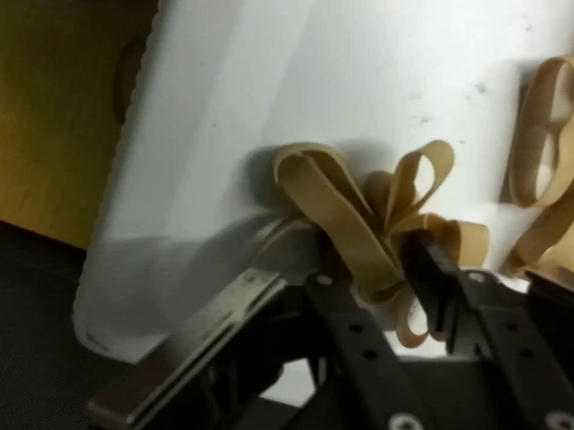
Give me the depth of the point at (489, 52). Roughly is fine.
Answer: 15 centimeters
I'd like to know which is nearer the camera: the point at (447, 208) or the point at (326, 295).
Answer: the point at (326, 295)
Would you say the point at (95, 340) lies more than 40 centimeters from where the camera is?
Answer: no
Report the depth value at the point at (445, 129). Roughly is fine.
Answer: 16 centimeters
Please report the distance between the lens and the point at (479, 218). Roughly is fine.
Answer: 17 centimeters
